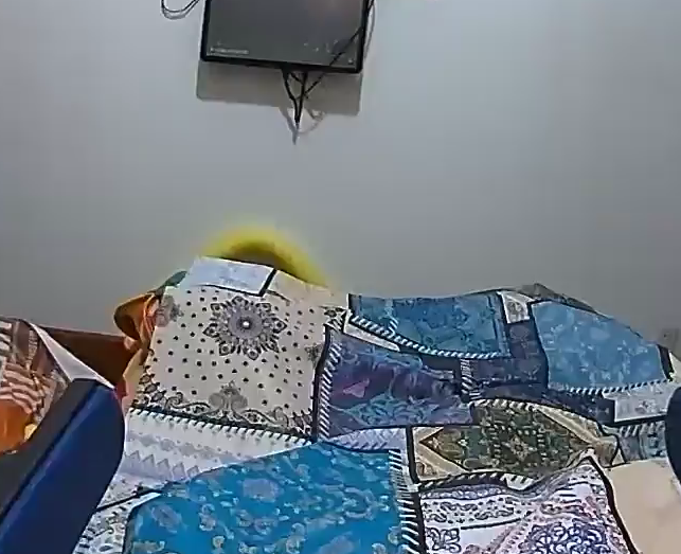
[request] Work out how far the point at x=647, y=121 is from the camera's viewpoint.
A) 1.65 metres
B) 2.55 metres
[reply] A
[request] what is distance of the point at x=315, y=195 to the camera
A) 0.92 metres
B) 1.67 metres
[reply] B
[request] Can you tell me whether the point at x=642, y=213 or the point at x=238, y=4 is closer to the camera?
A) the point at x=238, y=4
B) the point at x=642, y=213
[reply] A
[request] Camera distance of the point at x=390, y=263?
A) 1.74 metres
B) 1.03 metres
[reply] A
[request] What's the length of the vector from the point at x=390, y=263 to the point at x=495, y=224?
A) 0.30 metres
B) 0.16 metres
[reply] A
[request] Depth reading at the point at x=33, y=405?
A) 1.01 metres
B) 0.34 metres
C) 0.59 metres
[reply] A
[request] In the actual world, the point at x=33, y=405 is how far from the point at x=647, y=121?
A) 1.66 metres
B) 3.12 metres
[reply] A
